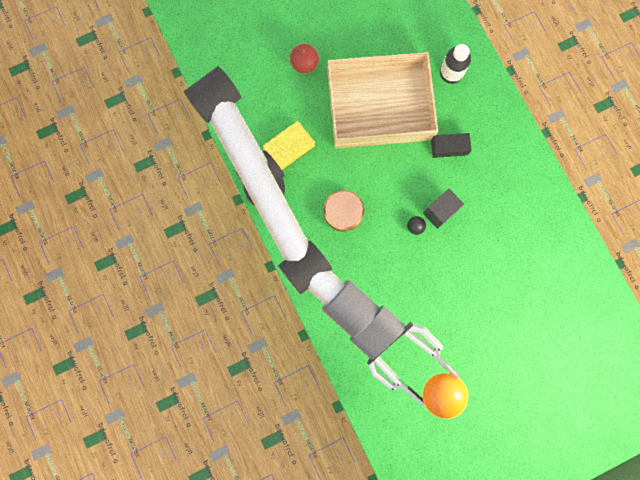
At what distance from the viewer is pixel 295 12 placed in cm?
151.8

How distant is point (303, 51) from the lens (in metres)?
1.432

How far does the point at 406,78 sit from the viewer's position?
149.1cm

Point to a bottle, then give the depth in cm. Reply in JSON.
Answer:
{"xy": [455, 64], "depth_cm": 141.2}

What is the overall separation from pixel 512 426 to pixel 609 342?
0.883ft

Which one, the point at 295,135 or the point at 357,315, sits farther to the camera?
the point at 295,135

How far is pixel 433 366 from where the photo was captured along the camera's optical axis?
1391 millimetres

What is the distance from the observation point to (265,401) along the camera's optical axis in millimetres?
2014

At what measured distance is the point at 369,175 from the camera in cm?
145.7

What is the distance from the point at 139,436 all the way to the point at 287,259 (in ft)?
3.626

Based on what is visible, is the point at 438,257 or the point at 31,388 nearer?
the point at 438,257

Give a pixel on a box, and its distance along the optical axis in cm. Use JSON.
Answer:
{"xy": [451, 145], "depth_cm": 143.0}

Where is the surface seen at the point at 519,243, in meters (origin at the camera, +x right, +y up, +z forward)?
(0.424, -0.007, 1.435)

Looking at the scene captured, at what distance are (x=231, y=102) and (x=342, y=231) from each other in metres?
0.415

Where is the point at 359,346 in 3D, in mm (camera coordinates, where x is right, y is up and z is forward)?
(69, -186, 1183)

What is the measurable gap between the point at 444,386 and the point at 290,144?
598mm

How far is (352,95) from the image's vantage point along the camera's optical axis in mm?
1483

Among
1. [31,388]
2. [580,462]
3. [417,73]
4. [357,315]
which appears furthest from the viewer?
[31,388]

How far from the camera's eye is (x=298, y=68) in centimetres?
145.4
